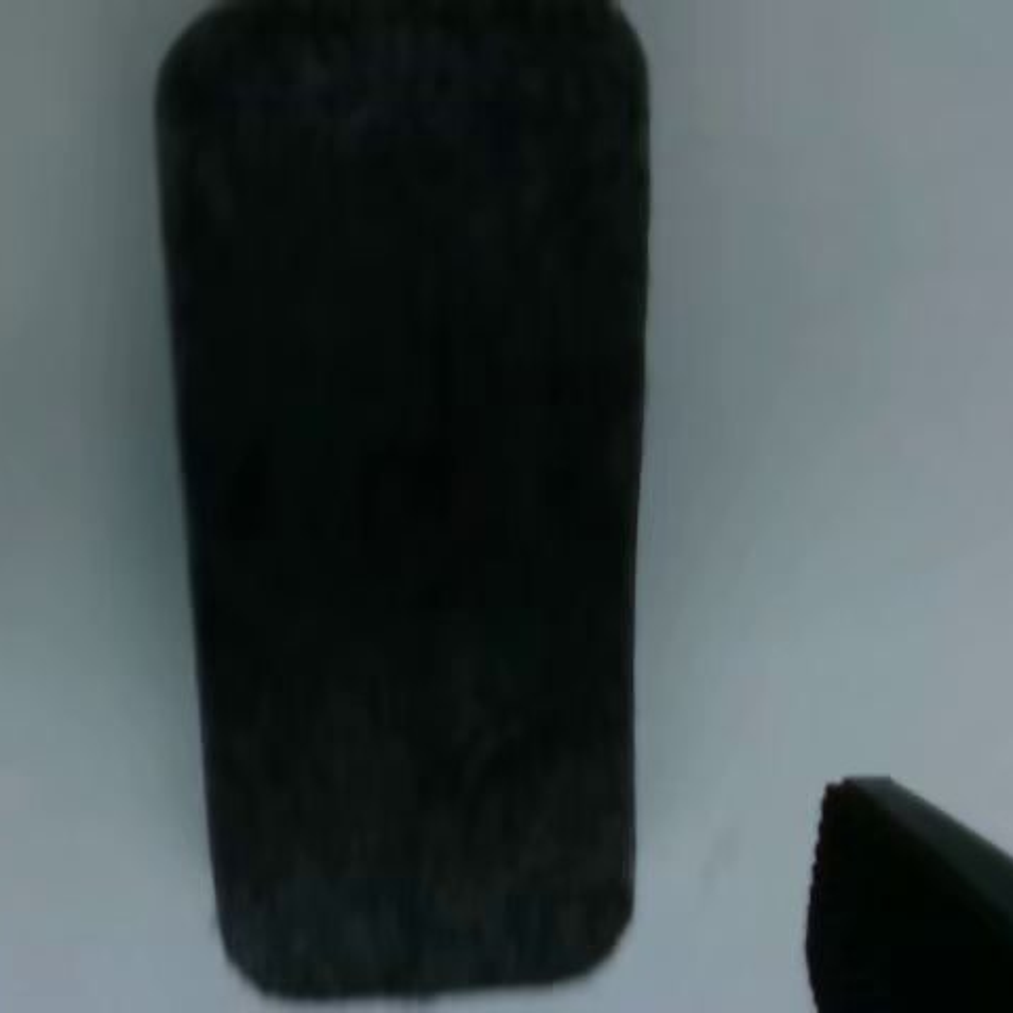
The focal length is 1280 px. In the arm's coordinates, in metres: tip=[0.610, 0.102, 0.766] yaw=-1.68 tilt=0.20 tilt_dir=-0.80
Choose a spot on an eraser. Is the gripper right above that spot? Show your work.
Eraser: pixel (404, 486)
Spot straight below the gripper: (360, 715)
Offset right in the image ≈ 0.005 m
Offset up in the image ≈ 0.028 m
Image right, in the arm's axes = (cos(yaw), sin(yaw)) = (cos(-1.68), sin(-1.68)) = (-0.109, -0.994)
Image up, in the arm's axes = (-sin(yaw), cos(yaw)) = (0.994, -0.109)
Move = offset right · image right + offset up · image up = 0.005 · (-0.109, -0.994) + 0.028 · (0.994, -0.109) = (0.027, -0.008) m
Target = tip + move = (0.610, 0.102) + (0.027, -0.008) = (0.637, 0.094) m
Distance to move = √(0.027² + (-0.008)²) = 0.028 m
Lined up (within 0.02 m)? 0.028 ≥ 0.02, so no
